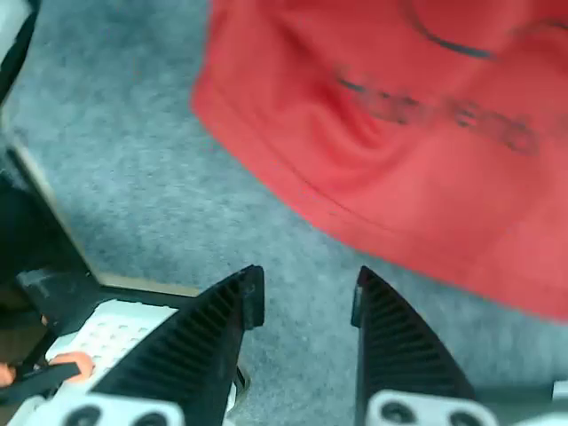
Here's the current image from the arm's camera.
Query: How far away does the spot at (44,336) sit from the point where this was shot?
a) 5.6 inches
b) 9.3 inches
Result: b) 9.3 inches
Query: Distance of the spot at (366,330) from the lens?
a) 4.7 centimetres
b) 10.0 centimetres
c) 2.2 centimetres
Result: b) 10.0 centimetres
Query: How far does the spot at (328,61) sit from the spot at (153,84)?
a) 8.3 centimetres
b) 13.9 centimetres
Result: a) 8.3 centimetres
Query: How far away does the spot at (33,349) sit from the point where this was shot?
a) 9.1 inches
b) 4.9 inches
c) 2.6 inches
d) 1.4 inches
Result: a) 9.1 inches
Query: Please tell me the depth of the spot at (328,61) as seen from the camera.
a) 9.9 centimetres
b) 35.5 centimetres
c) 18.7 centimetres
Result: c) 18.7 centimetres
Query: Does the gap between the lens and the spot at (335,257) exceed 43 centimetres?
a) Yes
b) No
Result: b) No
